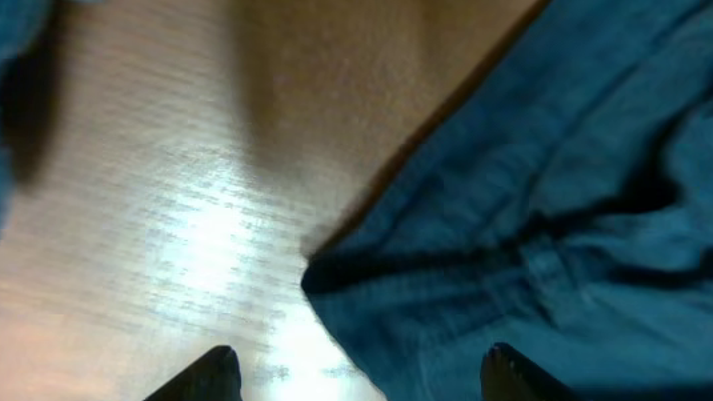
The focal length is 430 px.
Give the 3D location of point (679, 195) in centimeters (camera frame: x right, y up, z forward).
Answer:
(12.9, 0.2, 17.0)

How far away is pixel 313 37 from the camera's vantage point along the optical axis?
0.14 meters

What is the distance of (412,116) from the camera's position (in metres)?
0.15

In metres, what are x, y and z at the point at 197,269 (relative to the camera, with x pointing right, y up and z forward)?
(-0.060, -0.026, 0.163)

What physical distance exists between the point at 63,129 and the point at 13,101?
1.5 cm

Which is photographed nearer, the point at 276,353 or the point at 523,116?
the point at 523,116

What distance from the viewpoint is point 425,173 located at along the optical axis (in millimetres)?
161

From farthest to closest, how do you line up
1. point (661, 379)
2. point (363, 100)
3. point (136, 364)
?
1. point (661, 379)
2. point (136, 364)
3. point (363, 100)

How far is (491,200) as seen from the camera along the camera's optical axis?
167 millimetres

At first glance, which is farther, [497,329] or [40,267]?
[497,329]

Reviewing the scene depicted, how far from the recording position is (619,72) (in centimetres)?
15.8

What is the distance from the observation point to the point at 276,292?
17.0 centimetres

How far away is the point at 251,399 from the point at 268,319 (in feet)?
0.14

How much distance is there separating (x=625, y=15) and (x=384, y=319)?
0.14m

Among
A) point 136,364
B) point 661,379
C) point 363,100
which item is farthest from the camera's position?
point 661,379

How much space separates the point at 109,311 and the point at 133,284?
0.01 m

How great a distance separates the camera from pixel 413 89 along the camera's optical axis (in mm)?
152

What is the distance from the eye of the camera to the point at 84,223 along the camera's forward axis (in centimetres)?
15.1

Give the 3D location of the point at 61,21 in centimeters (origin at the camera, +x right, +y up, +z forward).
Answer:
(-8.8, 5.3, 13.1)

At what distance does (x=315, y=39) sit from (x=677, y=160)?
0.480ft

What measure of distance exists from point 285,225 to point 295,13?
73 millimetres

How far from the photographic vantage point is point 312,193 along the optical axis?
0.16m

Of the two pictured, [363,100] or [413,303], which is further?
[413,303]
